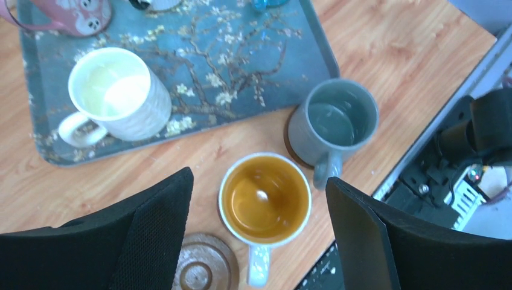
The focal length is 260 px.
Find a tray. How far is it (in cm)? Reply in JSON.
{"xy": [253, 67], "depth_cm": 41.1}
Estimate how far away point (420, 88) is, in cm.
43.5
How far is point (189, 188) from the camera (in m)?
0.144
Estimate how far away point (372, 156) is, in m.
0.398
